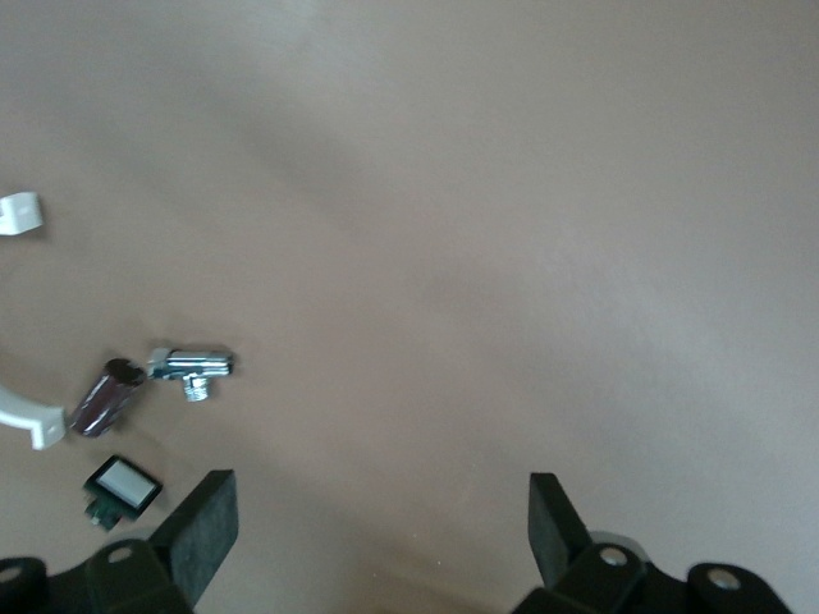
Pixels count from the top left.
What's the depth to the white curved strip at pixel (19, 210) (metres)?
roughly 0.345 metres
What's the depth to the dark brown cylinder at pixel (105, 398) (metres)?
roughly 0.373 metres
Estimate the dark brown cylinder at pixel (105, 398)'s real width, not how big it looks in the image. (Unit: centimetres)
roughly 2.7 centimetres
